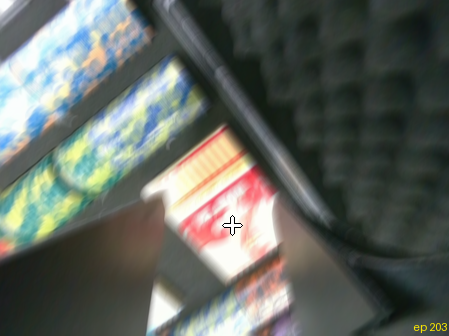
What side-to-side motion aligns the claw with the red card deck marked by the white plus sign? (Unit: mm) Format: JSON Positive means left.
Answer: {"left_mm": -8}
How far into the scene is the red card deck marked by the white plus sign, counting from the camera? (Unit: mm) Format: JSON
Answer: {"estimate_mm": 186}
